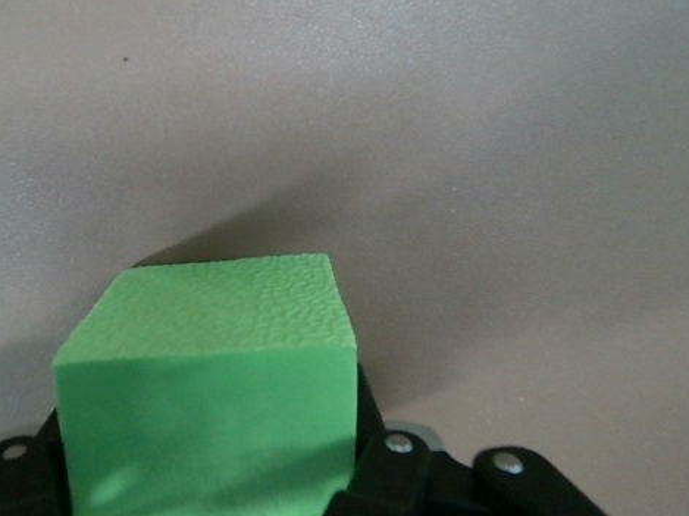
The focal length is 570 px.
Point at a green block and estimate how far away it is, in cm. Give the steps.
Pixel: (206, 377)
Endpoints: (58, 391), (356, 391)
Apparent size = 356 - 58 = 298 px
True size ~ 5.8 cm
Distance from the camera = focal length * true size / apparent size = 570 * 5.8 / 298 = 11.1 cm
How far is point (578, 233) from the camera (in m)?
0.167
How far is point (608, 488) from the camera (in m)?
0.180
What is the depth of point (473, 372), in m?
0.175
